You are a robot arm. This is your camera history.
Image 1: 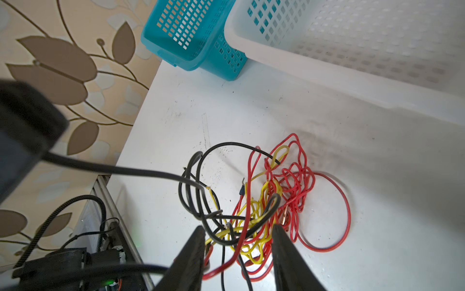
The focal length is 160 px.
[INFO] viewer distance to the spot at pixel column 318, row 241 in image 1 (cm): 19.1
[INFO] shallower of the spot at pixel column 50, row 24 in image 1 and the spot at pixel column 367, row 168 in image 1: spot at pixel column 367, row 168 in image 1
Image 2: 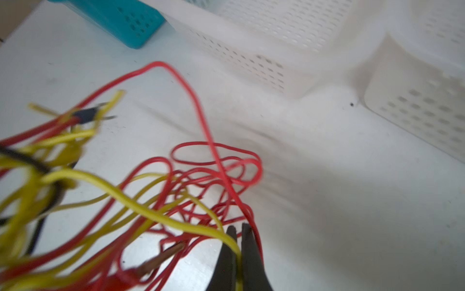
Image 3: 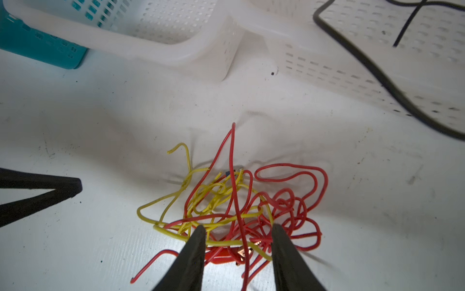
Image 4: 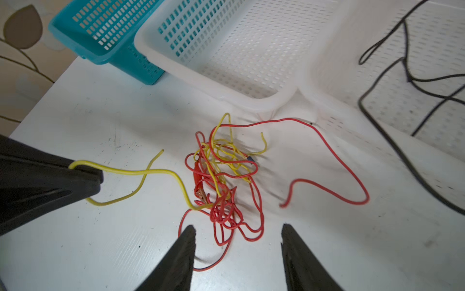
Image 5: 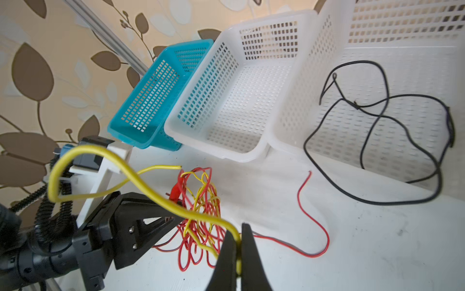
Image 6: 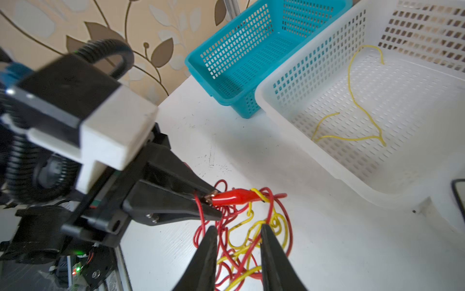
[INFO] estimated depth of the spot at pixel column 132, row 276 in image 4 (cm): 22.9
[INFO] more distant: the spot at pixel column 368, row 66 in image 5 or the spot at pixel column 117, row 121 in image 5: spot at pixel column 117, row 121 in image 5
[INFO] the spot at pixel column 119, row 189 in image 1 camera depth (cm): 46.7
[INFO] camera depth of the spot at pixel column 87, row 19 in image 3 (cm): 22.1
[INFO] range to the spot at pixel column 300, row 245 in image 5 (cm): 26.0
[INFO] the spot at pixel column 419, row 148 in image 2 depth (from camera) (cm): 17.0
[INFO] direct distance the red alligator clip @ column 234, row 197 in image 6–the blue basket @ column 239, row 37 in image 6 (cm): 48.9
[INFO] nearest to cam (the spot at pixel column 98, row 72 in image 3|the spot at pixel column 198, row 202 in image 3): spot at pixel column 198, row 202 in image 3
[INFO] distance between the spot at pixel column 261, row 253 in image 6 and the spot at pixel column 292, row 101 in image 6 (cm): 32.1
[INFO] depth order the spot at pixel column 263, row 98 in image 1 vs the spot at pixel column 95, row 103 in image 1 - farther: spot at pixel column 95, row 103 in image 1
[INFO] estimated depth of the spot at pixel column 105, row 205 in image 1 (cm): 47.5
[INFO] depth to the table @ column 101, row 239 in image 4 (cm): 25.9
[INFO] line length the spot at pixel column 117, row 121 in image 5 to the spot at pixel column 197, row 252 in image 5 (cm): 45.1
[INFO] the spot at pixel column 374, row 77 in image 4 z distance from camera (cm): 24.4
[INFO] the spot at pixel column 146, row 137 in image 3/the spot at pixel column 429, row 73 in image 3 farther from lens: spot at pixel column 146, row 137 in image 3
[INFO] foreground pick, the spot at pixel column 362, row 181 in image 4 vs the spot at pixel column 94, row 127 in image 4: spot at pixel column 362, row 181 in image 4
